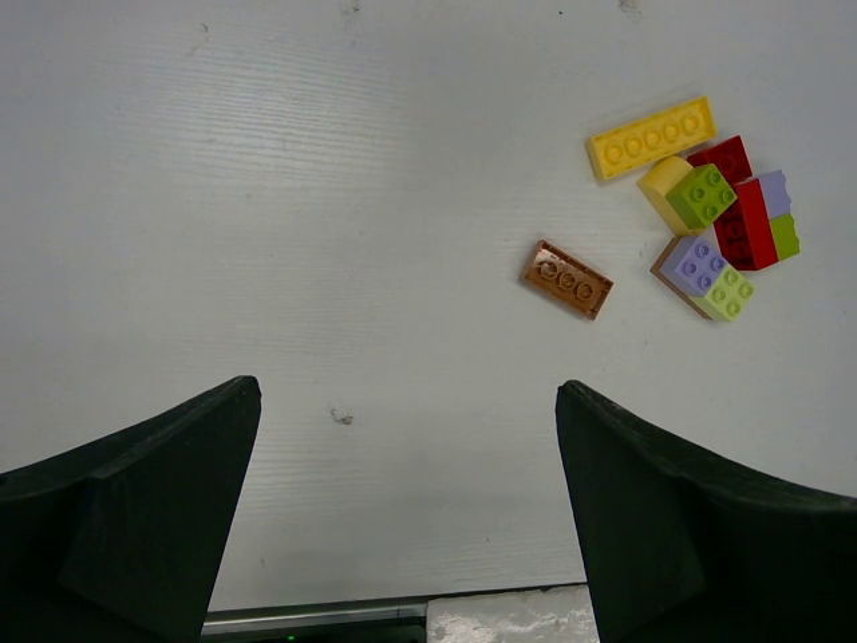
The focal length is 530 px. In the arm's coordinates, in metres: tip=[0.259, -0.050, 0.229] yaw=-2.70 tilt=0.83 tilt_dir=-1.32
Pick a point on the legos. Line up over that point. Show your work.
Legos: pixel (699, 197)
Where the gripper would land: (353, 332)
Offset right in the image ~ 0.228 m
Offset up in the image ~ 0.090 m
Image right, in the arm's axes = (cos(yaw), sin(yaw)) = (cos(-2.70), sin(-2.70)) = (-0.904, -0.427)
Image up, in the arm's axes = (-sin(yaw), cos(yaw)) = (0.427, -0.904)
Move = offset right * image right + offset up * image up = 0.228 * (-0.904, -0.427) + 0.090 * (0.427, -0.904) = (-0.168, -0.179) m
New position = tip + move = (0.259, -0.050) + (-0.168, -0.179) = (0.091, -0.229) m
Length of the move = sqrt((-0.168)**2 + (-0.179)**2) = 0.245 m
Lined up before the move (within 0.02 m)? 0.245 >= 0.02, so no
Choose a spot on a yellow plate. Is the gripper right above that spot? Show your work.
Yellow plate: pixel (654, 137)
Where the gripper would land: (353, 332)
Offset right in the image ~ 0.213 m
Offset up in the image ~ 0.136 m
Image right, in the arm's axes = (cos(yaw), sin(yaw)) = (cos(-2.70), sin(-2.70)) = (-0.904, -0.427)
Image up, in the arm's axes = (-sin(yaw), cos(yaw)) = (0.427, -0.904)
Move = offset right * image right + offset up * image up = 0.213 * (-0.904, -0.427) + 0.136 * (0.427, -0.904) = (-0.134, -0.214) m
New position = tip + move = (0.259, -0.050) + (-0.134, -0.214) = (0.125, -0.264) m
Length of the move = sqrt((-0.134)**2 + (-0.214)**2) = 0.252 m
Lined up (within 0.02 m)? 0.252 >= 0.02, so no
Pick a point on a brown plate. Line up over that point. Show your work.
Brown plate: pixel (565, 279)
Where the gripper would land: (353, 332)
Offset right in the image ~ 0.150 m
Offset up in the image ~ 0.036 m
Image right, in the arm's axes = (cos(yaw), sin(yaw)) = (cos(-2.70), sin(-2.70)) = (-0.904, -0.427)
Image up, in the arm's axes = (-sin(yaw), cos(yaw)) = (0.427, -0.904)
Move = offset right * image right + offset up * image up = 0.150 * (-0.904, -0.427) + 0.036 * (0.427, -0.904) = (-0.120, -0.097) m
New position = tip + move = (0.259, -0.050) + (-0.120, -0.097) = (0.139, -0.147) m
Length of the move = sqrt((-0.120)**2 + (-0.097)**2) = 0.154 m
Lined up before the move (within 0.02 m)? 0.154 >= 0.02, so no
